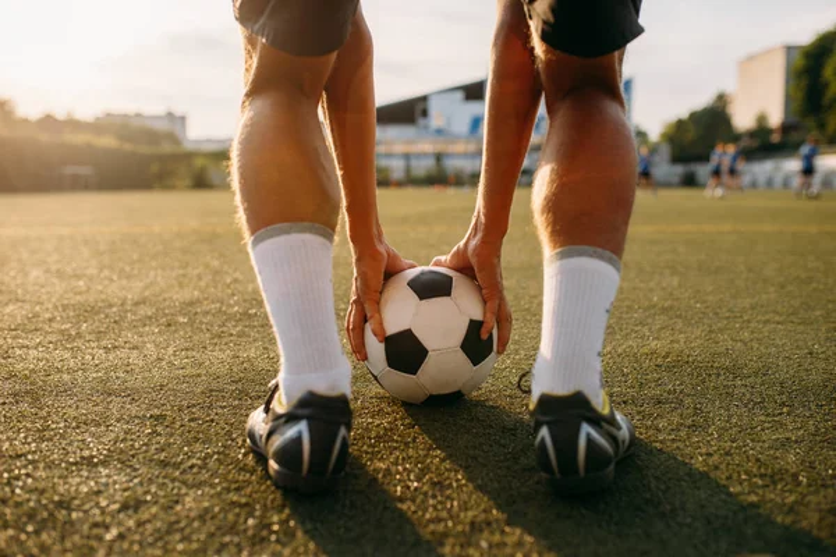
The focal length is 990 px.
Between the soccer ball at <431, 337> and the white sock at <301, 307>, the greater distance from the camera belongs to the soccer ball.
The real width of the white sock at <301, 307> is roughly 0.3 ft.
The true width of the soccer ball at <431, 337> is 0.7 ft.
